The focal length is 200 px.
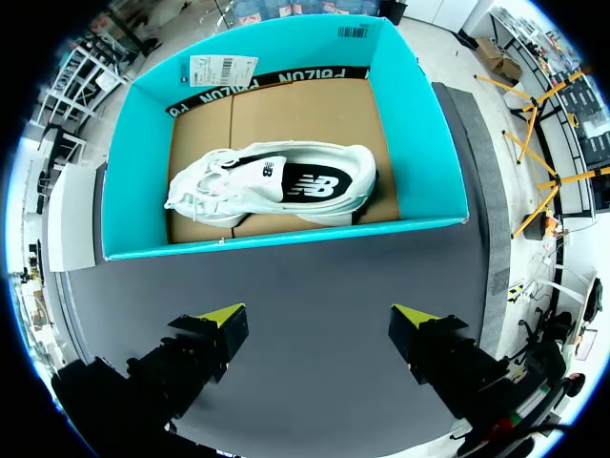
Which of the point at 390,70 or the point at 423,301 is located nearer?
the point at 390,70

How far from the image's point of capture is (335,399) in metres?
0.288

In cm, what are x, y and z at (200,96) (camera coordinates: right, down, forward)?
(-21.9, -25.5, 25.6)

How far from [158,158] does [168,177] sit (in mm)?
44

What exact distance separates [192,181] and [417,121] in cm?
27.1

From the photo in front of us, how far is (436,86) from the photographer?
0.940 feet

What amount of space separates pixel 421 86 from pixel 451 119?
0.226 meters

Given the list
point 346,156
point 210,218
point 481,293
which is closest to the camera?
point 346,156

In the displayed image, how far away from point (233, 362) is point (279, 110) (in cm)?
45.4

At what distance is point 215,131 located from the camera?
286 mm

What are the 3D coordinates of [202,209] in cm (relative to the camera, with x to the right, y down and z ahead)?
(-14.4, -3.1, 21.7)

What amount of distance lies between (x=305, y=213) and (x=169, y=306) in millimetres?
336

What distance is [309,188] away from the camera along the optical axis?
0.239 meters

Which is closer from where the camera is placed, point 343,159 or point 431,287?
point 343,159

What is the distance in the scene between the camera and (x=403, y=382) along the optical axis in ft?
0.938

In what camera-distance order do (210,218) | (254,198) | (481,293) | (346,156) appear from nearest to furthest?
(254,198), (346,156), (210,218), (481,293)

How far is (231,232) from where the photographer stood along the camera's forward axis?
287 millimetres

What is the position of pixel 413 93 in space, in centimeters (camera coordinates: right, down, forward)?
(10.5, -15.8, 16.4)

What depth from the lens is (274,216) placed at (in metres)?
0.287

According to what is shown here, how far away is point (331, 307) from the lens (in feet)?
0.948

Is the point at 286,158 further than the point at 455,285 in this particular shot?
No

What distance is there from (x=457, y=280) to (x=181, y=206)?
44.3cm

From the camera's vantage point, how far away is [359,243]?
288 millimetres
